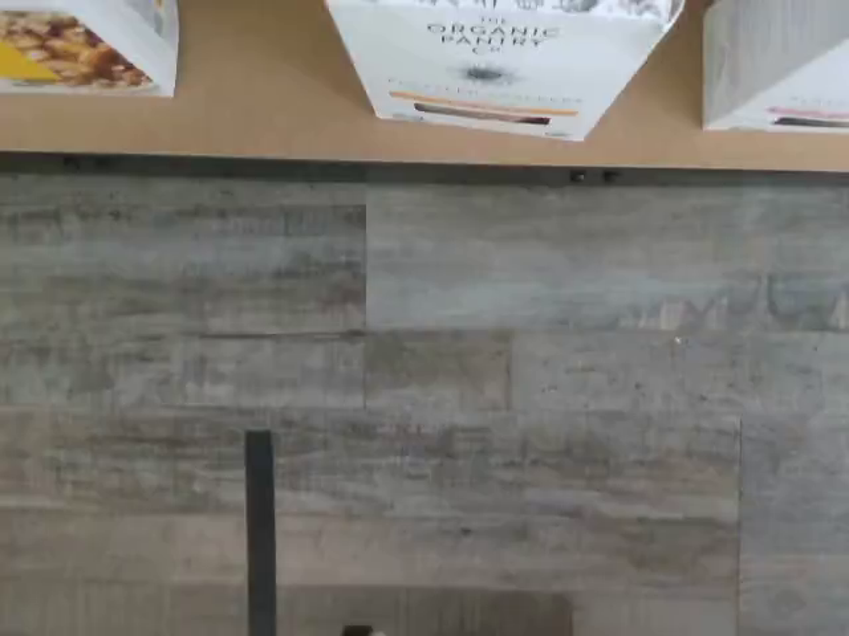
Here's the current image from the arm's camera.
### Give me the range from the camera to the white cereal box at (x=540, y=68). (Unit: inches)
13.1

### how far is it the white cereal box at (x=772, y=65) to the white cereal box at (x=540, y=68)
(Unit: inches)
4.1

